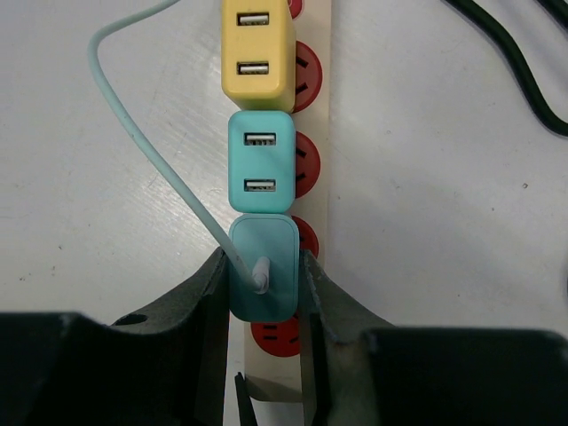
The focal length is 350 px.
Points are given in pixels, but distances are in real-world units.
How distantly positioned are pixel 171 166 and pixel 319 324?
163 millimetres

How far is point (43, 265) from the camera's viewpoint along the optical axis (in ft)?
0.737

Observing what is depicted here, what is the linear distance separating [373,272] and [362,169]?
6.1cm

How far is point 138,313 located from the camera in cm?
8.1

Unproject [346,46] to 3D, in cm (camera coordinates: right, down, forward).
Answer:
(3.5, -9.4, 19.2)

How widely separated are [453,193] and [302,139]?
0.307 feet

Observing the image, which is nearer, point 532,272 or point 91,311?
point 532,272

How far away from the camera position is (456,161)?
7.72 inches

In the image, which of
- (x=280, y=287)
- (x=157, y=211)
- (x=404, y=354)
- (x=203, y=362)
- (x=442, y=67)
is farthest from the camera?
(x=157, y=211)

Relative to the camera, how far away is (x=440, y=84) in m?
0.191

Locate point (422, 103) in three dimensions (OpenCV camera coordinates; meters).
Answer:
(0.078, -0.063, 0.193)

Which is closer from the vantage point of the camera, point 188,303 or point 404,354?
point 404,354

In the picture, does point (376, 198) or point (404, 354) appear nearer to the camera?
point (404, 354)

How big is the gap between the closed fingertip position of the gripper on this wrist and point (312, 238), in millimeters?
44

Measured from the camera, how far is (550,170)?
193mm

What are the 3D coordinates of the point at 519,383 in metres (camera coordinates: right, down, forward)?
(0.022, 0.015, 0.031)

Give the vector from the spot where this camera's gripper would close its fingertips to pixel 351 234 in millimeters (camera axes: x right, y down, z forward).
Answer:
(47, -6, 57)

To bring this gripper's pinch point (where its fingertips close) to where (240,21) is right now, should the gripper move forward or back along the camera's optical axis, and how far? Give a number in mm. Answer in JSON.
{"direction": "back", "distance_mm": 18}

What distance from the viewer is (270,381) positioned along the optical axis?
0.192 metres

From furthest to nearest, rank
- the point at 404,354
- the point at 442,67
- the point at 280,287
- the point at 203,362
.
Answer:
the point at 442,67, the point at 280,287, the point at 203,362, the point at 404,354

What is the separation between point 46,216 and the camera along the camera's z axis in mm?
220

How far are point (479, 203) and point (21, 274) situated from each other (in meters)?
0.291

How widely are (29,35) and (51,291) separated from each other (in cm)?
15.9

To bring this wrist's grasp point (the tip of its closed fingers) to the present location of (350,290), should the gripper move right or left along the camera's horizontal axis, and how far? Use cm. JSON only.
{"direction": "right", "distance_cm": 4.7}

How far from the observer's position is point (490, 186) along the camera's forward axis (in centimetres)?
19.7

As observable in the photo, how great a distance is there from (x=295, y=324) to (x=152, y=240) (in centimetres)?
10.3

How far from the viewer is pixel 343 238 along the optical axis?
207 millimetres
